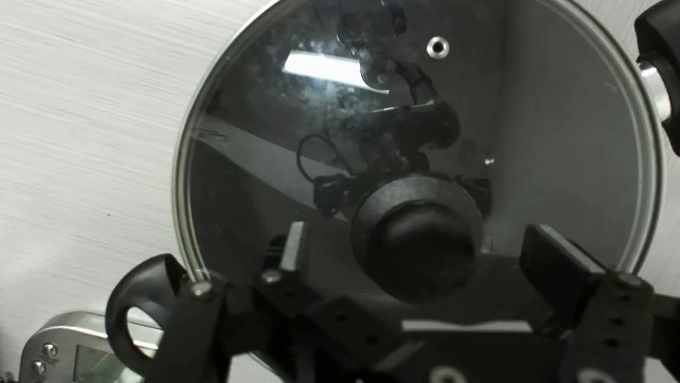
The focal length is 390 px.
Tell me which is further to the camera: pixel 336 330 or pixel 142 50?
pixel 142 50

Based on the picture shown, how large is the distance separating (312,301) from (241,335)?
0.03 meters

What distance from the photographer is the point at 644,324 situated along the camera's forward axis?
0.300 feet

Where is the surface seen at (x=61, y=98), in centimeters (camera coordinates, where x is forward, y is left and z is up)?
(30.3, 21.7, 7.3)

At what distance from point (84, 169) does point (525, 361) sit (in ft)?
1.14

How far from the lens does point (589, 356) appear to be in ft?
0.26

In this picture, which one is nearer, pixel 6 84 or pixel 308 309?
pixel 308 309

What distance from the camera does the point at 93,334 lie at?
348 millimetres

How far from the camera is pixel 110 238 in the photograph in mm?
338

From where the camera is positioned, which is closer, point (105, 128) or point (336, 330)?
point (336, 330)

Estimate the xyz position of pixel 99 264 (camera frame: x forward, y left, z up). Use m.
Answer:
(0.347, 0.216, -0.063)

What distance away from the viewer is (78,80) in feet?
0.98

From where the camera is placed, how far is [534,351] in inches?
3.55

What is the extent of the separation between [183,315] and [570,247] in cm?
12.7

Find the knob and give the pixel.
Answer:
[423,258]

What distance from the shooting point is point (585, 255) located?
130 mm

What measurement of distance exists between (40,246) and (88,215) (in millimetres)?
58

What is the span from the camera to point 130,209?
32.9 cm

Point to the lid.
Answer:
[562, 149]
